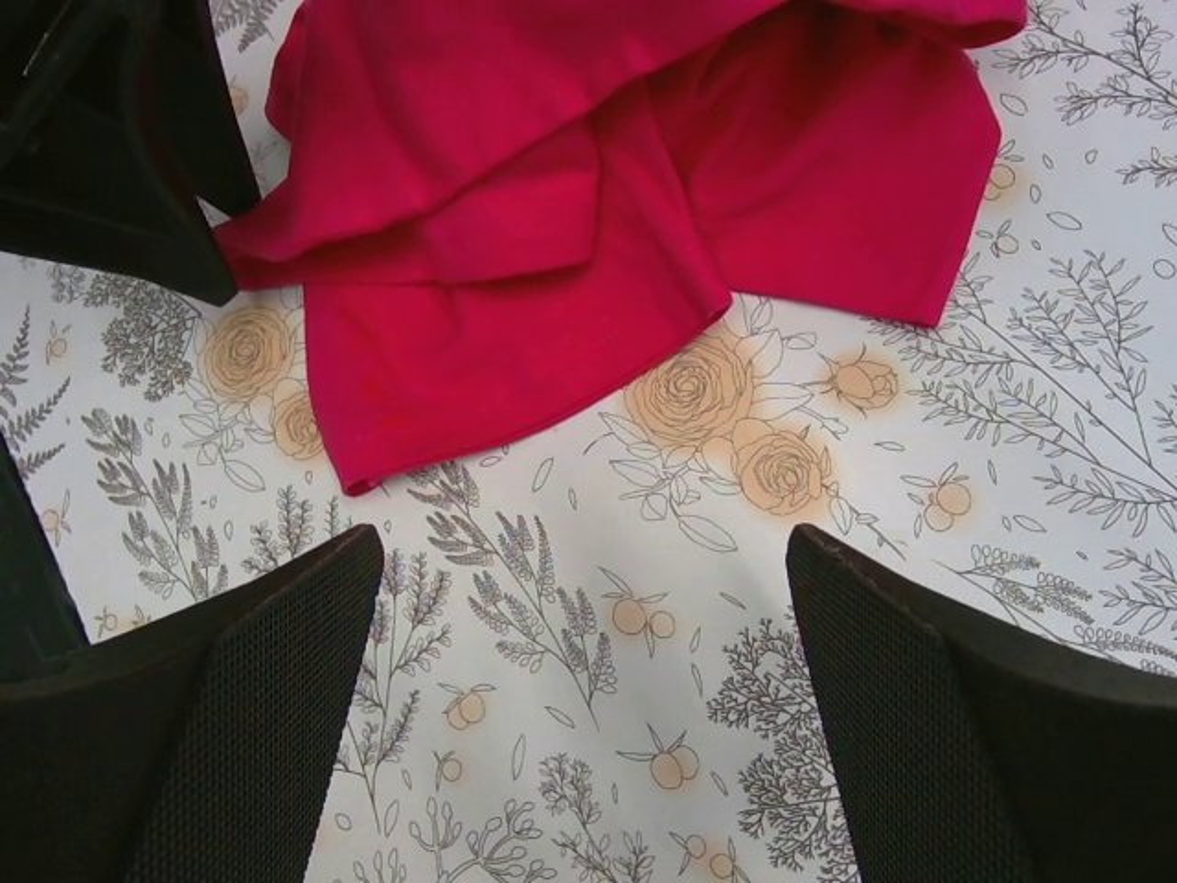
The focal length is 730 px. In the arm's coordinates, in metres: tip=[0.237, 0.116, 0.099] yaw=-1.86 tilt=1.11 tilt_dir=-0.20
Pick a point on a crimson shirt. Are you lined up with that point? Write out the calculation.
Crimson shirt: at (607, 203)
Where the gripper would land, going straight down: (637, 571)
Gap right in the picture ≈ -0.004 m
Gap up in the picture ≈ 0.118 m
Picture right, in the arm's axes = (cos(yaw), sin(yaw)) = (cos(-1.86), sin(-1.86)) = (-0.285, -0.958)
Picture up, in the arm's axes = (-sin(yaw), cos(yaw)) = (0.958, -0.285)
Move = gap right · picture right + gap up · picture up = -0.004 · (-0.285, -0.958) + 0.118 · (0.958, -0.285) = (0.114, -0.030) m
New position = tip + move = (0.237, 0.116) + (0.114, -0.030) = (0.351, 0.086) m
Distance to move = √(0.114² + (-0.030)²) = 0.118 m
Lined up (within 0.02 m)? 0.118 ≥ 0.02, so no
